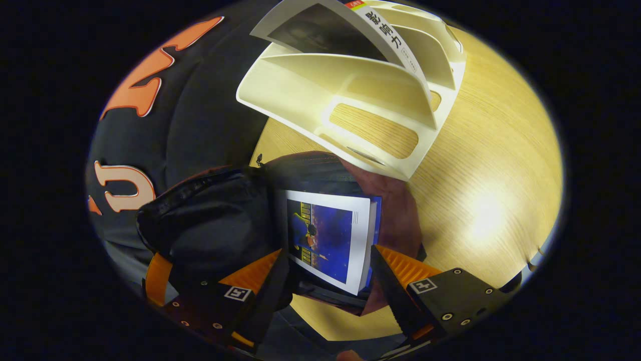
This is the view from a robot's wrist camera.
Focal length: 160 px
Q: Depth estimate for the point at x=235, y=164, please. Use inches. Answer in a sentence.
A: In camera coordinates, the point at x=235, y=164 has a depth of 19.5in.
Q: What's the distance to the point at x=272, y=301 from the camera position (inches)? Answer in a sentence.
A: In camera coordinates, the point at x=272, y=301 has a depth of 2.7in.
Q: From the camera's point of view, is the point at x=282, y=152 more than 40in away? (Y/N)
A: N
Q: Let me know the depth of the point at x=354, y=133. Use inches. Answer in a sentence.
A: The estimated depth of the point at x=354, y=133 from the camera is 9.5in.
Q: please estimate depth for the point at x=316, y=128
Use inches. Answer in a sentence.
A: The distance between the camera and the point at x=316, y=128 comes out to 11.2in.
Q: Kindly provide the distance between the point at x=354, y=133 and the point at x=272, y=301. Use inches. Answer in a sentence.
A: The point at x=354, y=133 and the point at x=272, y=301 are 10.2in apart.
